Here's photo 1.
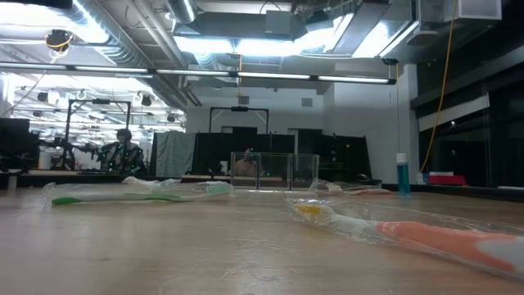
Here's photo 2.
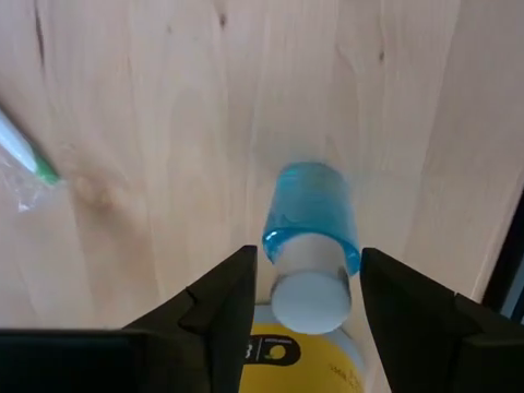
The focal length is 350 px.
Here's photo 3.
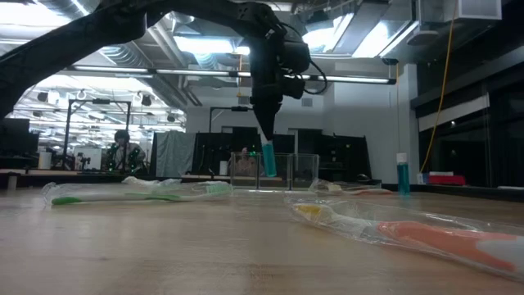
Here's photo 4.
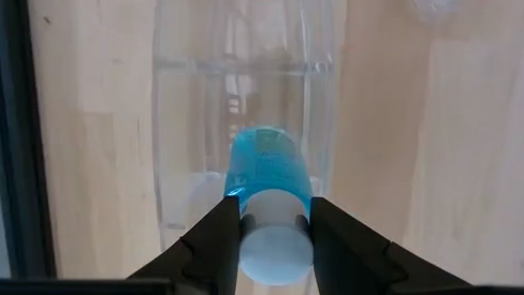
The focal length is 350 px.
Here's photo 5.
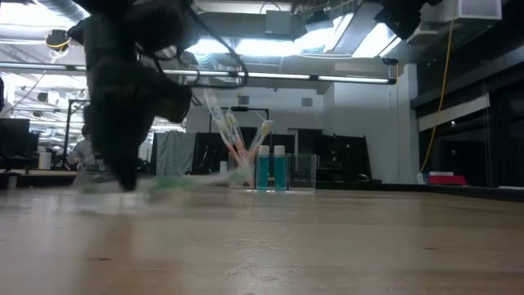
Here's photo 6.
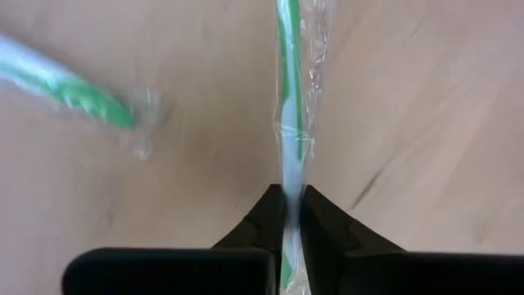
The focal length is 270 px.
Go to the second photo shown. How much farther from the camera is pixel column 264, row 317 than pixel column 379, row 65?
4.9 centimeters
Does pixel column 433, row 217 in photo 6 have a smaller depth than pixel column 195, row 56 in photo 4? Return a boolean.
true
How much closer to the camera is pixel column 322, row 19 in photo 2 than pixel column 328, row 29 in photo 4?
5.2 centimeters
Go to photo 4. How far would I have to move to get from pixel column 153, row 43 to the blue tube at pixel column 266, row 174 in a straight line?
12.9 centimeters
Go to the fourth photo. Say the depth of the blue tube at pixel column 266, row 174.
12.3 centimeters
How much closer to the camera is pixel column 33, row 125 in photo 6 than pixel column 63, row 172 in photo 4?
13.6 centimeters
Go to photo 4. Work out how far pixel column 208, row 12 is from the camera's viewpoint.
20.1 centimeters
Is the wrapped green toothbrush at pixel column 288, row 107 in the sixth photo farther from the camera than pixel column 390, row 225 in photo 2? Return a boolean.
false
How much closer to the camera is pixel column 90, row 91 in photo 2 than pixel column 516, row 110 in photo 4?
2.8 centimeters
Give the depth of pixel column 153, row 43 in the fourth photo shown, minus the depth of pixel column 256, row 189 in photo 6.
9.3 centimeters
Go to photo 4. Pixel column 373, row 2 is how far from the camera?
19.6 centimeters
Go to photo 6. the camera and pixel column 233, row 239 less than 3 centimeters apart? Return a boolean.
false
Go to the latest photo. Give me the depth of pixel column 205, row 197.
10.9 centimeters
